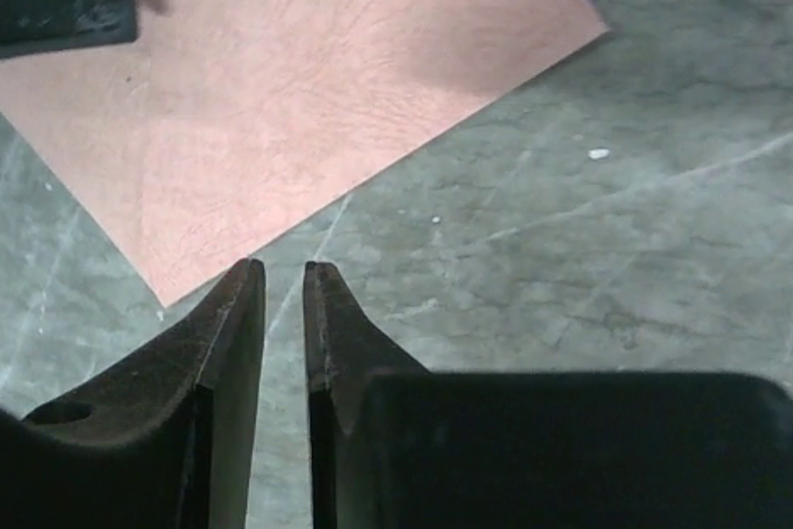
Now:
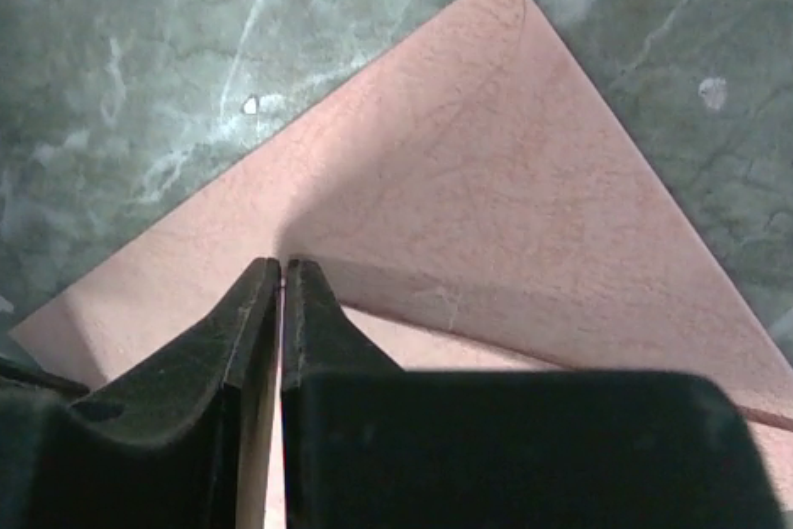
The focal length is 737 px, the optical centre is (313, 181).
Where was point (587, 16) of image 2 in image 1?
out of view
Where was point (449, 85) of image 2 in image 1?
out of view
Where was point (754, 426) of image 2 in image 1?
out of view
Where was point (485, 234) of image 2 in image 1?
out of view
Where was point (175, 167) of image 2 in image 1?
out of view
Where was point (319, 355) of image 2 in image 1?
on the gripper
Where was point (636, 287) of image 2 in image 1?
out of view
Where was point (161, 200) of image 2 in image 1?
out of view
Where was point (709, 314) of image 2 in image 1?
out of view
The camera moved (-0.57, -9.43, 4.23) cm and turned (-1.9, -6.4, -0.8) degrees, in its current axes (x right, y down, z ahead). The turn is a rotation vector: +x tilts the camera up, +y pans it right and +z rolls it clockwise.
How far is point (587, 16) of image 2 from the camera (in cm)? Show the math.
In image 1: out of view, so can't triangulate
Depth by eye ~ 11.3 cm
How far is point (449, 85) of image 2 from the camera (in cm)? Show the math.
In image 1: out of view, so can't triangulate
Depth by eye ~ 12.5 cm
